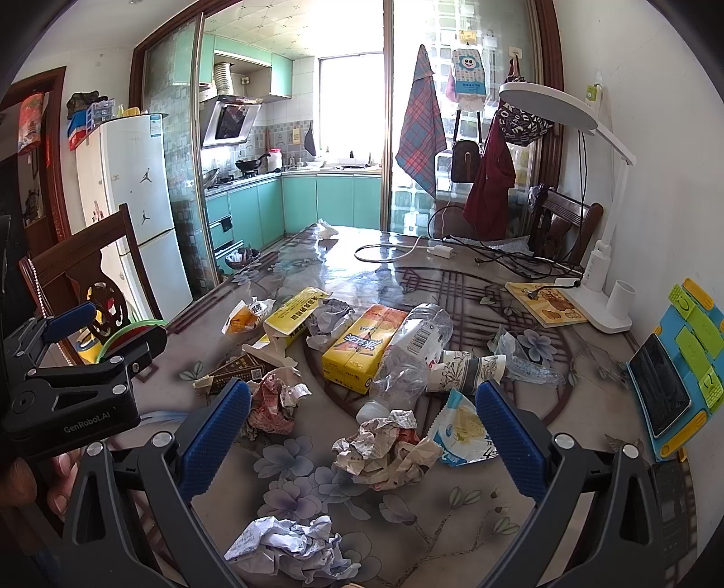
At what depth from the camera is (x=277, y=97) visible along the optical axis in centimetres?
253.4

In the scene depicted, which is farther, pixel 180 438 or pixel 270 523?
pixel 270 523

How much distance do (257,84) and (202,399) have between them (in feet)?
11.311

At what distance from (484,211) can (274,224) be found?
7.839 feet

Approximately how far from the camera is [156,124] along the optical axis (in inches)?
44.00

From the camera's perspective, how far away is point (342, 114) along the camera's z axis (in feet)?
8.863

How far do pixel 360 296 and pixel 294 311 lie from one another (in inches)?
6.24

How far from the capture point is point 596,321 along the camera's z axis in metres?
0.398

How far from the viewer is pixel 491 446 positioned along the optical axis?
0.742 ft

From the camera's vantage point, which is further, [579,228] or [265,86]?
[265,86]

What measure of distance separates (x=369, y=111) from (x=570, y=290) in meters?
3.045

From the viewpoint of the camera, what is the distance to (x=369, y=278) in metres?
0.558

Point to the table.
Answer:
(520, 531)

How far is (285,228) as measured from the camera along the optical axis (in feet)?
10.069

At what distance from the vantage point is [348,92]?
2556 mm

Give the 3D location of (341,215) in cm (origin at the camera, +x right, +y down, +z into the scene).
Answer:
(-22.3, -94.8, 282.7)

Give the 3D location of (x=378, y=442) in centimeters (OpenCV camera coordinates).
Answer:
(1.2, 10.8, 20.0)

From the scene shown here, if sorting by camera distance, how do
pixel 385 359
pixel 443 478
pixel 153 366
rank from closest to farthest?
pixel 443 478 → pixel 385 359 → pixel 153 366
